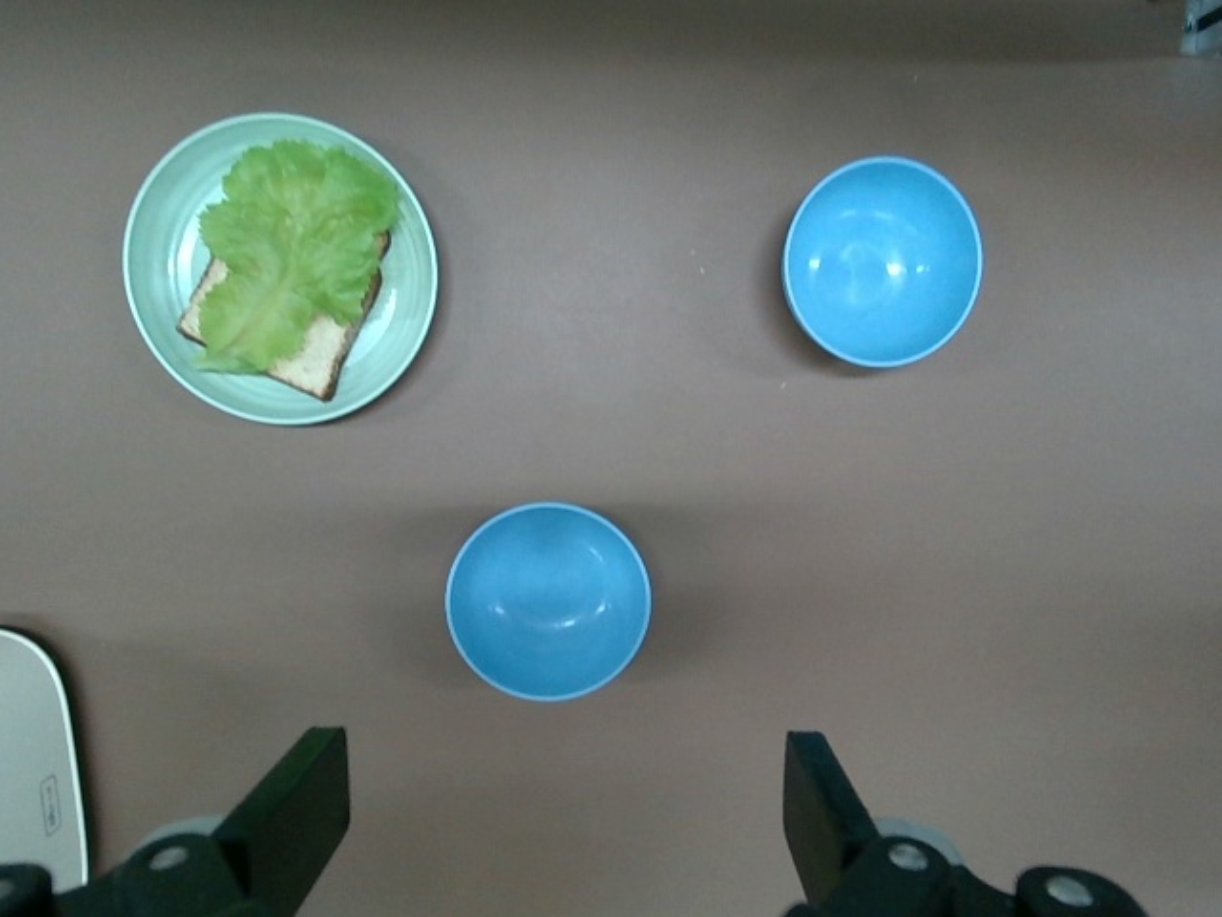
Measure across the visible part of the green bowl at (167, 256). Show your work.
True size: about 20.3 cm
Edge pixels: (167, 155), (393, 382)
Size in the image = sqrt((393 - 167)^2 + (382 - 155)^2) = 320 px
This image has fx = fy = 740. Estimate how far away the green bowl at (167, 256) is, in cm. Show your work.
Depth = focal length * true size / size in the image = 740 * 20.3 / 320 = 46.9 cm
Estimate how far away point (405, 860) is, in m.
0.55
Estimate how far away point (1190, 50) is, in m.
0.53
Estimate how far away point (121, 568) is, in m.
0.51
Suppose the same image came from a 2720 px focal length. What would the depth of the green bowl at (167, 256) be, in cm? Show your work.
Depth = focal length * true size / size in the image = 2720 * 20.3 / 320 = 172.6 cm
